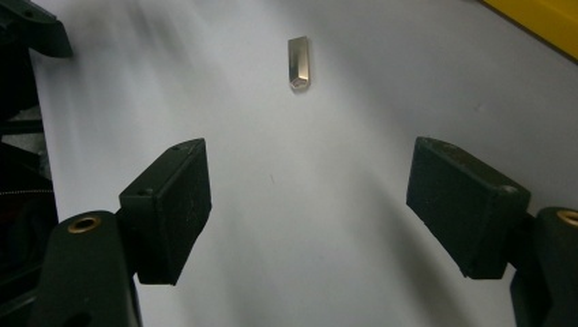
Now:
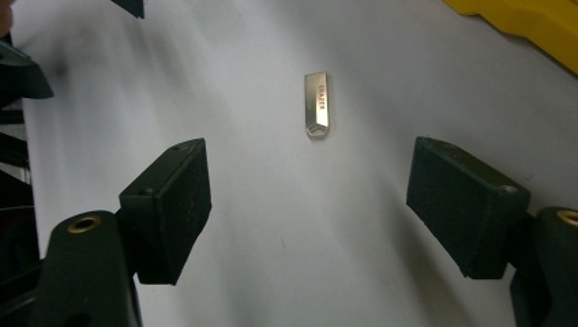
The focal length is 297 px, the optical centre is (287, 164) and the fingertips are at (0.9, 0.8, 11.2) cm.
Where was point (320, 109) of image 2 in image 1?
[302, 66]
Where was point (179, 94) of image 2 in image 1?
[180, 68]
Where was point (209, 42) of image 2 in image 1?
[205, 21]
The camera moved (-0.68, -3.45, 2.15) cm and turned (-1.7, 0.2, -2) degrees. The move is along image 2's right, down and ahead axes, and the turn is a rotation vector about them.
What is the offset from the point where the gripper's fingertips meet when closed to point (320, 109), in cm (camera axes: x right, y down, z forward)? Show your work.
In image 1: (302, 66)
Lens distortion: small
Corrected for the turn = (302, 66) rotated by (1.7, -0.2, 2) degrees = (305, 57)
Shift in y = 57 − 109 = -52 px
Pixels from centre = 57 − 164 = -107 px
Depth = (focal length × move down − pixels from centre × move ahead) ÷ shift = (297 × (-3.45) − (-107) × 2.15) ÷ (-52) = (-1024.65 − (-230.05)) ÷ (-52) = -794.6 ÷ (-52) = 15.3 cm
Right of the camera = (x − centre x) × depth ÷ focal length = (320 − 287) × 15.3 ÷ 297 = 1.7 cm
Down from the camera = (y − centre y) × depth ÷ focal length = (109 − 164) × 15.3 ÷ 297 = -2.8 cm
From the fingertips = (right, down, depth) − fingertips = (1.7, -2.8, 15.3) − (0.9, 0.8, 11.2) = (0.8, -3.6, 4.1) cm
Between the fingers? no
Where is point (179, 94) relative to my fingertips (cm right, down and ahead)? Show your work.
In image 1: (180, 68)
Lens distortion: small
Corrected for the turn = (180, 68) rotated by (1.7, -0.2, 2) degrees = (181, 54)
Shift in y = 54 − 94 = -40 px
Pixels from centre = 54 − 164 = -110 px
Depth = (focal length × move down − pixels from centre × move ahead) ÷ shift = (297 × (-3.45) − (-110) × 2.15) ÷ (-40) = (-1024.65 − (-236.5)) ÷ (-40) = -788.15 ÷ (-40) = 19.7 cm
Right of the camera = (x − centre x) × depth ÷ focal length = (179 − 287) × 19.7 ÷ 297 = -7.2 cm
Down from the camera = (y − centre y) × depth ÷ focal length = (94 − 164) × 19.7 ÷ 297 = -4.6 cm
From the fingertips = (right, down, depth) − fingertips = (-7.2, -4.6, 19.7) − (0.9, 0.8, 11.2) = (-8.1, -5.4, 8.5) cm
Between the fingers? no
